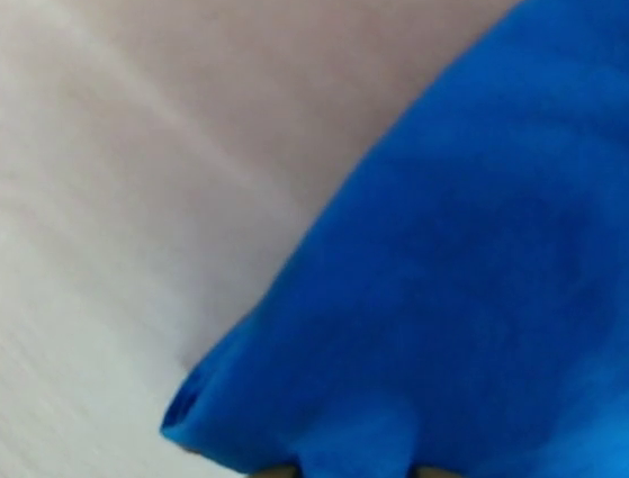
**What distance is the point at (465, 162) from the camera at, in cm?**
About 6 cm

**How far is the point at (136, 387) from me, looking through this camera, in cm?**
About 9 cm

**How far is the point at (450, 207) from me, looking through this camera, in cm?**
About 7 cm

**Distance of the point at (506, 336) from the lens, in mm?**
About 70 mm

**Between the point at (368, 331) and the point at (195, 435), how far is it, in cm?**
About 4 cm

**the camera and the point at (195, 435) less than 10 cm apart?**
Yes

